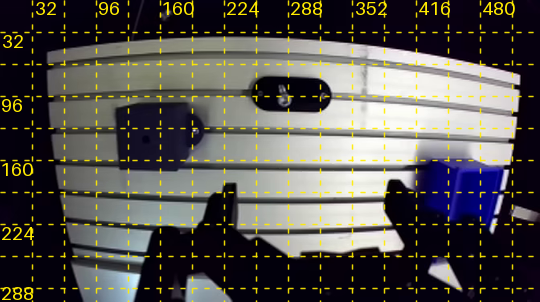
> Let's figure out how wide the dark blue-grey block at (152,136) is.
About 7.8 cm.
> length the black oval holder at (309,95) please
About 10.6 cm.
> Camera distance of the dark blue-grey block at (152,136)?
About 33.9 cm.
